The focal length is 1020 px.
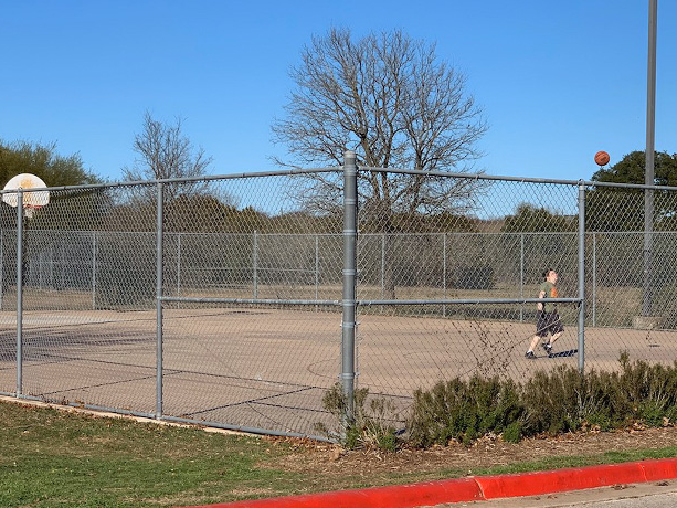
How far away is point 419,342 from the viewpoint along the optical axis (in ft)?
62.8

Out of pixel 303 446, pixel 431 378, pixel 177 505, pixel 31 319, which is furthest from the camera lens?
pixel 31 319

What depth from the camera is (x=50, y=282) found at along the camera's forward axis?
1005 inches

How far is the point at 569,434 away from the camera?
9.07 m

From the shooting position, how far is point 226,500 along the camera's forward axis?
6506 millimetres

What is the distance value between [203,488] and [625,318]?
15722 millimetres

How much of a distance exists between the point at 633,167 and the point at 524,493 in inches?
1889

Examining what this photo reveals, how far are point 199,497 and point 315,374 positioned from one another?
7.66 meters

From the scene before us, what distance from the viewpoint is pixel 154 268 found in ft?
77.6

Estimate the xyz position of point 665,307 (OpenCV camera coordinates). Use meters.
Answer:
(6.76, 1.11, 21.01)

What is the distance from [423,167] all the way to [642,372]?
20.3 m

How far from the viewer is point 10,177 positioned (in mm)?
32125

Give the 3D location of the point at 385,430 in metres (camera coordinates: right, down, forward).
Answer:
(0.38, 1.40, 8.11)

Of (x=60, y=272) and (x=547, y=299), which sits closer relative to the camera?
(x=547, y=299)

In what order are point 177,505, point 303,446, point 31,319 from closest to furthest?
point 177,505 → point 303,446 → point 31,319

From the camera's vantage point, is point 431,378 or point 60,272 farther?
point 60,272

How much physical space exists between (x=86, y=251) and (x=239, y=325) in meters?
5.73

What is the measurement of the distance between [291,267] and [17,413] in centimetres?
1560

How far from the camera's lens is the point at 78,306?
26.2 metres

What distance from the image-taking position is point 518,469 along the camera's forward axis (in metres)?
7.46

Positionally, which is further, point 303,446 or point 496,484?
point 303,446

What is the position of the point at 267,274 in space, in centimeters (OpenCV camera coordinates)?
(-161, 47, 2332)

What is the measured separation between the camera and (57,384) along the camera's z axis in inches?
489
